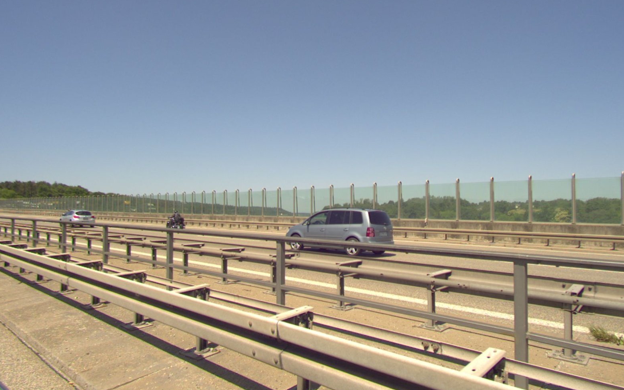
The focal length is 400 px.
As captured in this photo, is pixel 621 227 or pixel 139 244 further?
pixel 621 227

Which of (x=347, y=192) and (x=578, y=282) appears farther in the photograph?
(x=347, y=192)

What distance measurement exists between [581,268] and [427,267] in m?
4.70

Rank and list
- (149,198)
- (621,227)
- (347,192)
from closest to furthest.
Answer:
1. (621,227)
2. (347,192)
3. (149,198)

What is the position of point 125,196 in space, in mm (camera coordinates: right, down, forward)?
(-26268, 253, 56505)

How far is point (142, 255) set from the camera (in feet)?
42.7

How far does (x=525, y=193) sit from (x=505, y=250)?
4354mm

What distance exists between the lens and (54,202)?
78.1 metres

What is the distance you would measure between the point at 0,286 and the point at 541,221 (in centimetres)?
2227

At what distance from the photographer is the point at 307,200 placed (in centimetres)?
3215

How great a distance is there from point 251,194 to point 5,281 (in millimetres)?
30180

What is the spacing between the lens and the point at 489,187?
22.7m

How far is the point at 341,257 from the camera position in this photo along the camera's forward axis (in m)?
13.5

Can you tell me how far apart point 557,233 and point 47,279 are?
21614 mm

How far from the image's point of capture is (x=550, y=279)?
9242 millimetres

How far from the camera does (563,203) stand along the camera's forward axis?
20.2 meters

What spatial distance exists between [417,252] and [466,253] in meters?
1.41

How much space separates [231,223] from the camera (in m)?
37.1

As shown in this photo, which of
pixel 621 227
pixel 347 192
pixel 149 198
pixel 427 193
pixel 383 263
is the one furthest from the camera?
pixel 149 198

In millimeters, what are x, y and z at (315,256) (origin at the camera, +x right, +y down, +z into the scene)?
(131, 2063, 13801)

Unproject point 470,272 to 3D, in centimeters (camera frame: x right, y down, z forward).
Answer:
(417, 198, 1043)

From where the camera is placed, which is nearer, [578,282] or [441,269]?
[578,282]

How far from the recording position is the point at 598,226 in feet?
62.6
